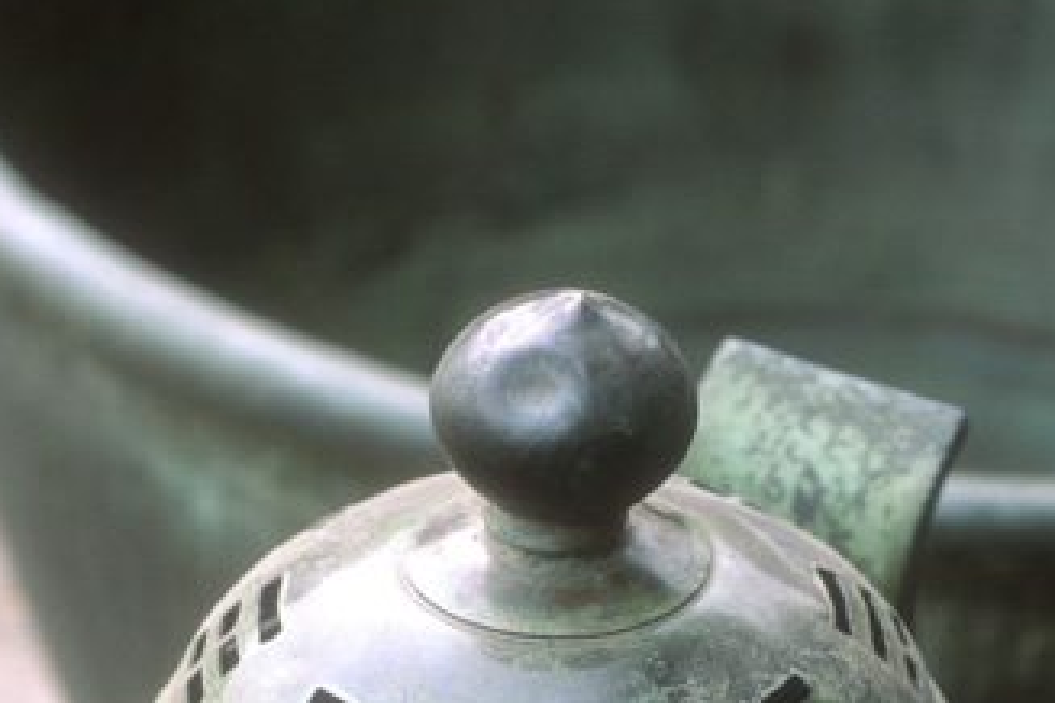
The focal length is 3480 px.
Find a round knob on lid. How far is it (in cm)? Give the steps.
Location: (562, 411)
Endpoints: (433, 407), (695, 414)
Apparent span = sqrt((695 - 433)**2 + (414 - 407)**2) = 262 px
Real span ~ 10.2 cm
Distance from the camera = focal length * real span / apparent span = 3480 * 10.2 / 262 = 135.5 cm
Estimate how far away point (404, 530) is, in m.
1.463
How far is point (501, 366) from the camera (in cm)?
135.6
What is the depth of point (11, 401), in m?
2.272
